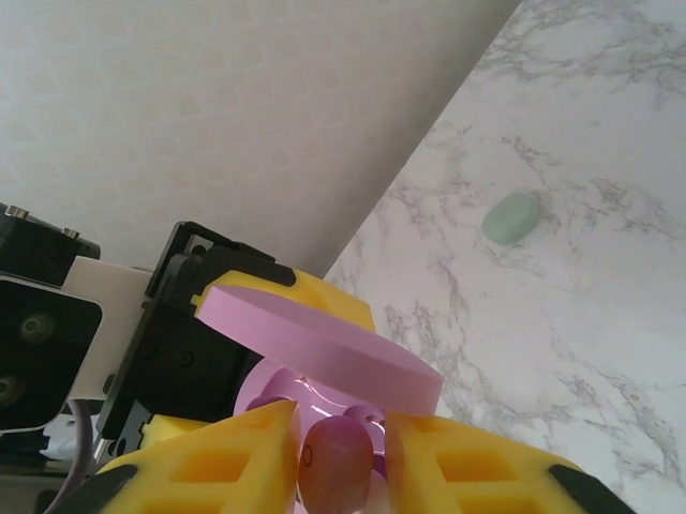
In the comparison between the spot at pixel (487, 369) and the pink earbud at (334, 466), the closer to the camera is the pink earbud at (334, 466).
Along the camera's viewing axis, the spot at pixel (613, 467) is 0.31 metres out.
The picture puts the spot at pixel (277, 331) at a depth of 0.07 metres.
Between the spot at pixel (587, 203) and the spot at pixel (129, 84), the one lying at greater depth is the spot at pixel (129, 84).
